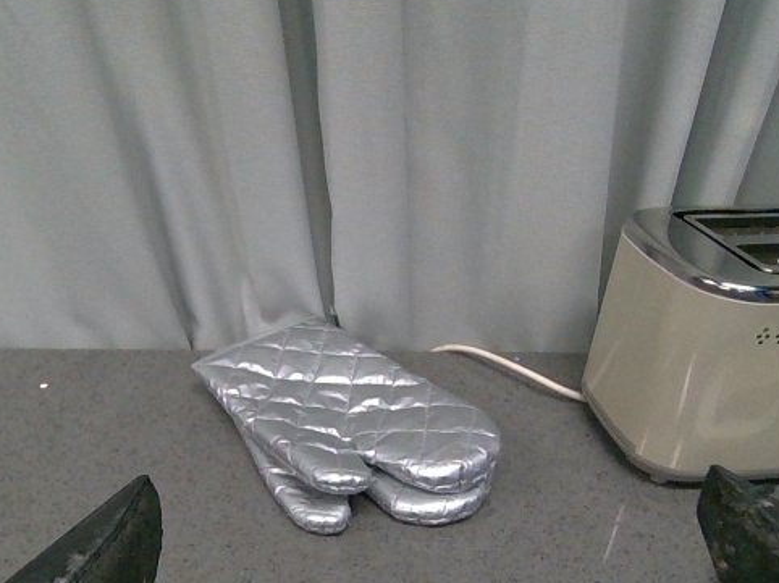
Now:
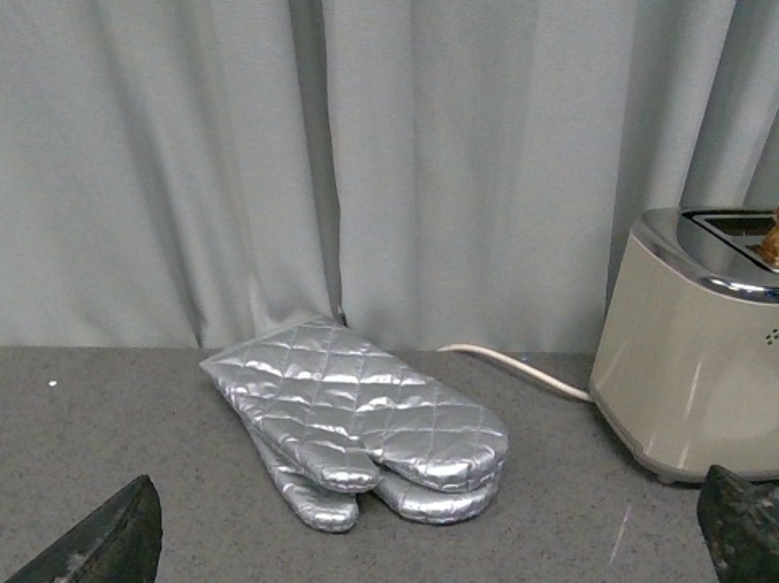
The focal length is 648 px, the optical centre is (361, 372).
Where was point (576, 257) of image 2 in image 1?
[568, 257]
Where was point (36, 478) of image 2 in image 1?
[26, 482]
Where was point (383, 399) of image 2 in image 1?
[376, 400]
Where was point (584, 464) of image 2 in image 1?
[576, 464]
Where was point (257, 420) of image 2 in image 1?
[249, 422]
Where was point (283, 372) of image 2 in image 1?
[275, 373]
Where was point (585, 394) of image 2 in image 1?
[578, 394]
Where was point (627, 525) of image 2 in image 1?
[620, 525]
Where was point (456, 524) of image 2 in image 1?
[449, 525]
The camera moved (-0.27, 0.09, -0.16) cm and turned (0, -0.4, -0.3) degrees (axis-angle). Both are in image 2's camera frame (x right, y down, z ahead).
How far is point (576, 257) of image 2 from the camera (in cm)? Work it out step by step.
Same point in image 1: (568, 257)
Lens distortion: small
With the camera's turn undone = (568, 257) rotated by (0, 0.4, 0.3) degrees = (574, 258)
Parallax in x = 574 - 576 = -2 px, too small to triangulate
Depth by eye: about 61.5 cm
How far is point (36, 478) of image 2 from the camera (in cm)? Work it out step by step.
Same point in image 1: (26, 482)
Lens distortion: small
With the camera's turn undone = (26, 482) rotated by (0, 0.4, 0.3) degrees = (31, 480)
Parallax in x = 31 - 36 = -5 px, too small to triangulate
Depth by eye: about 50.4 cm
